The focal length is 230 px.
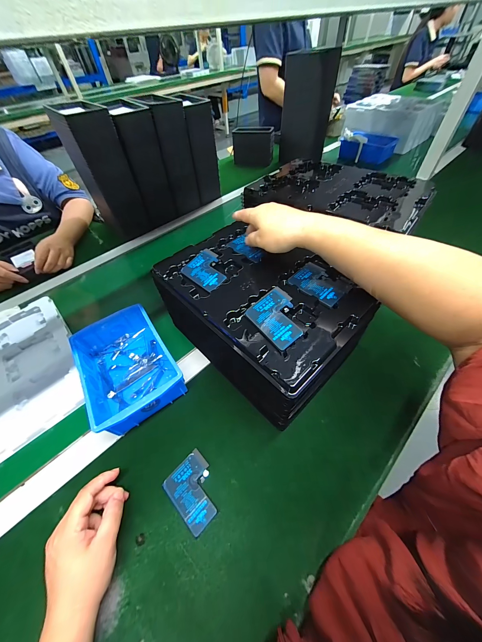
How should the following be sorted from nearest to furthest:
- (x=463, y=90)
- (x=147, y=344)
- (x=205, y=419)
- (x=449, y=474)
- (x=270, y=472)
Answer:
(x=449, y=474) → (x=270, y=472) → (x=205, y=419) → (x=147, y=344) → (x=463, y=90)

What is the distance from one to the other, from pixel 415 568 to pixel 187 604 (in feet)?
0.759

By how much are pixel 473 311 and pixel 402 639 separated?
0.843 ft

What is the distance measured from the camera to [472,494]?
169 mm

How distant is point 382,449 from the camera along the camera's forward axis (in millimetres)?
320

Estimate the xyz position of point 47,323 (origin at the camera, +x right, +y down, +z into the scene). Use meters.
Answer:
(-0.419, 0.005, 0.499)

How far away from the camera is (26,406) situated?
0.395m

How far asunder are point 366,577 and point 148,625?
22.7cm

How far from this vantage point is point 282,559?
0.261 metres

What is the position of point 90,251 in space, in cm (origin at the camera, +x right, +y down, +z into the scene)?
(-45.5, -21.0, 69.3)

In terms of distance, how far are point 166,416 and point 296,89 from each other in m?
1.166

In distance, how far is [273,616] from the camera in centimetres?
23.5

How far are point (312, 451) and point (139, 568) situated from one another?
24.8 centimetres

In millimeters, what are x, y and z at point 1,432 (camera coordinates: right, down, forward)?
(-384, 179, 369)

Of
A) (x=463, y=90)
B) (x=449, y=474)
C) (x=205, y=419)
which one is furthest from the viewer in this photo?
(x=463, y=90)

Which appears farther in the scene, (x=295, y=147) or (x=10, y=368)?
(x=295, y=147)

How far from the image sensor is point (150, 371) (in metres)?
0.413

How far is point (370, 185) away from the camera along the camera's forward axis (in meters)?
0.474

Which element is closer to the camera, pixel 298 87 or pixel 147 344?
pixel 147 344

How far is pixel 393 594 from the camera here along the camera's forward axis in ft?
0.606

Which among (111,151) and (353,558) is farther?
(111,151)

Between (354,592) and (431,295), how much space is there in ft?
0.905

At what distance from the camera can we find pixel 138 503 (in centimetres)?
30.2
